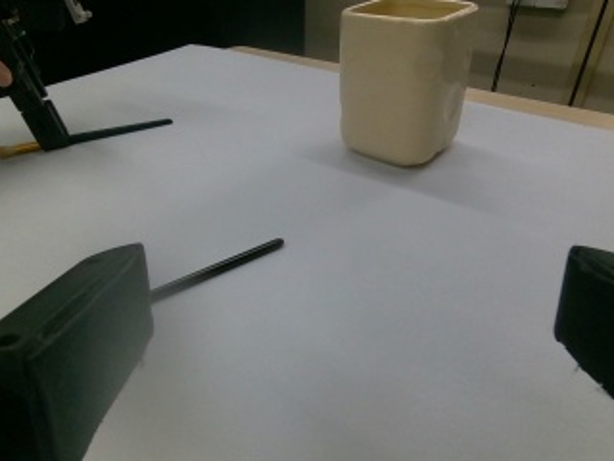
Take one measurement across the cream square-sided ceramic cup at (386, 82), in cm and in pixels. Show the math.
Physical size ≈ 9.5 cm
Edges: (340, 82), (465, 82)
Size in pixels = 465 - 340 = 125 px
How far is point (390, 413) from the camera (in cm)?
17.2
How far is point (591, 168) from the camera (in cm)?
32.5
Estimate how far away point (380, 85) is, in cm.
30.1
